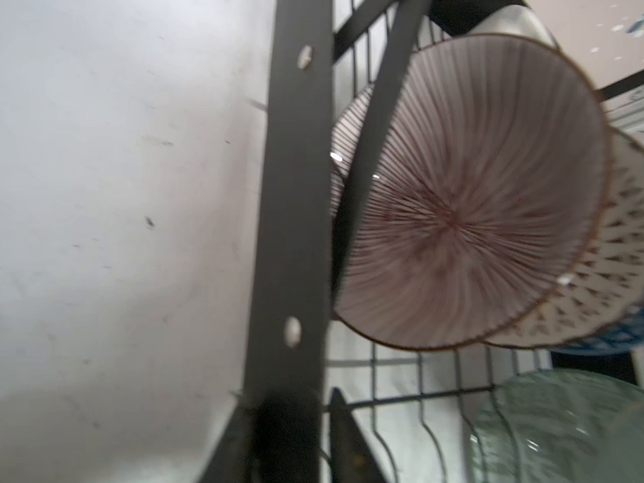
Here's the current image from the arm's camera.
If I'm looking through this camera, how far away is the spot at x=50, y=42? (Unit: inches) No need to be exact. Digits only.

4

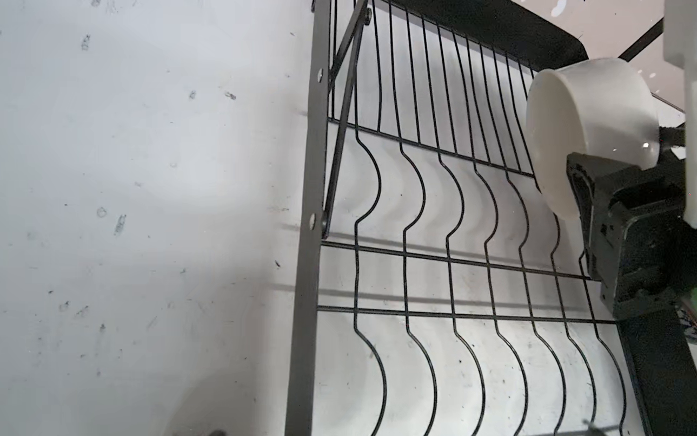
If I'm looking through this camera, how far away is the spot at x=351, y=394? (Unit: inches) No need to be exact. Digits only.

8

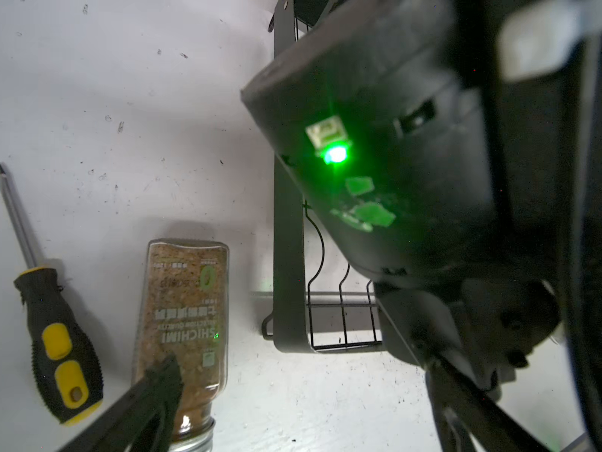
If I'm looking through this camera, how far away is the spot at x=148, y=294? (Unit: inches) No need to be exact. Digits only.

6

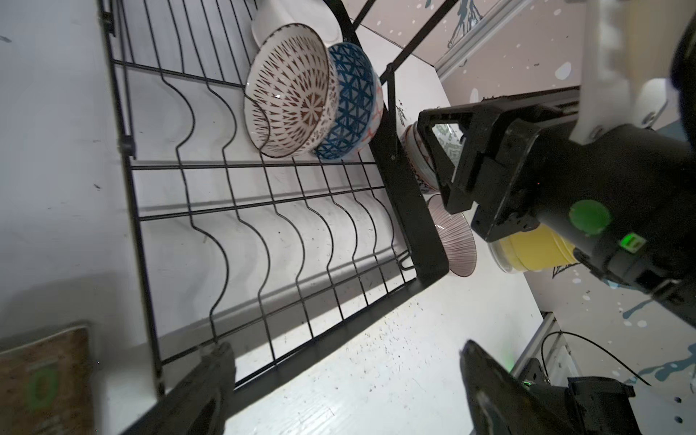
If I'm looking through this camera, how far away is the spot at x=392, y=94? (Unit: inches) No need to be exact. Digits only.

12

